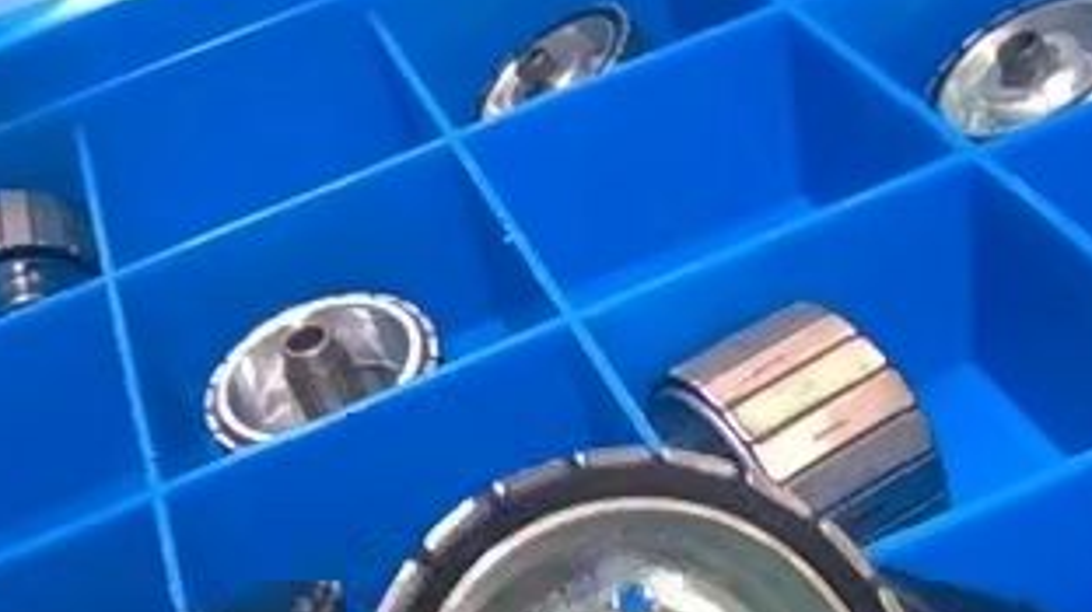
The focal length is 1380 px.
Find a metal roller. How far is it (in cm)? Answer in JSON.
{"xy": [796, 396], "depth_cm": 17.0}
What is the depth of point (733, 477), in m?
0.092
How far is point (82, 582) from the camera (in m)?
0.172
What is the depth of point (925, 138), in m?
0.190
